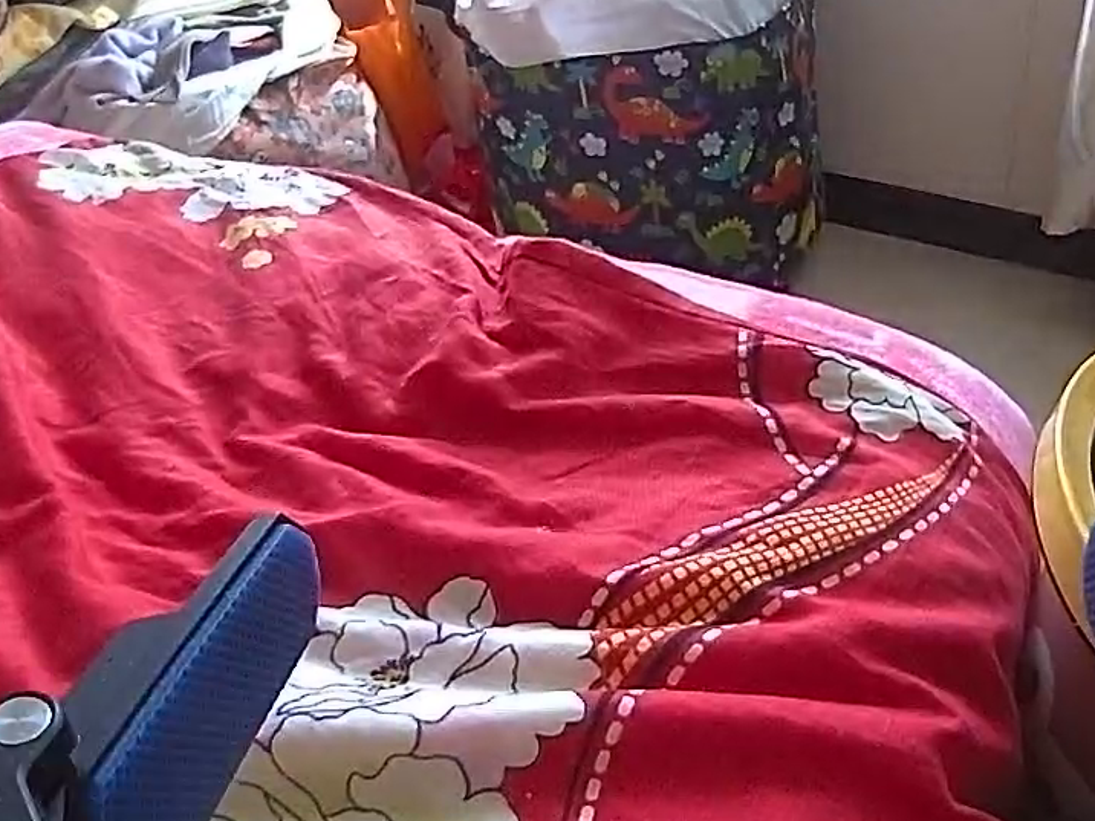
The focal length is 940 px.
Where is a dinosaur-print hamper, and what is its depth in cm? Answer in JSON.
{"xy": [652, 155], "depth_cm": 126.7}
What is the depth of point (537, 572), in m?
0.297
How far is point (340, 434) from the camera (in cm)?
35.3
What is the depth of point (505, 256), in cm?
46.0
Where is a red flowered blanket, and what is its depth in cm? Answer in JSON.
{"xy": [633, 763], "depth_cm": 23.2}
